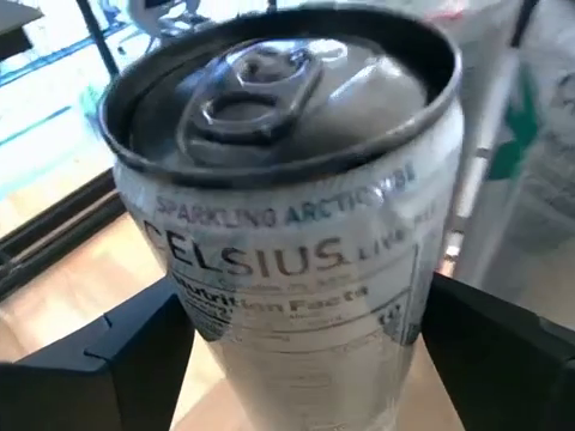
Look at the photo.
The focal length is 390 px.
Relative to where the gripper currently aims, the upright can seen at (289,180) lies 0.009 m left and 0.043 m up.
